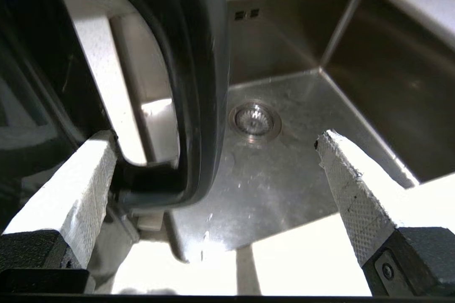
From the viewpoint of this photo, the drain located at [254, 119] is 24in away.
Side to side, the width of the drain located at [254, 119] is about 4in.
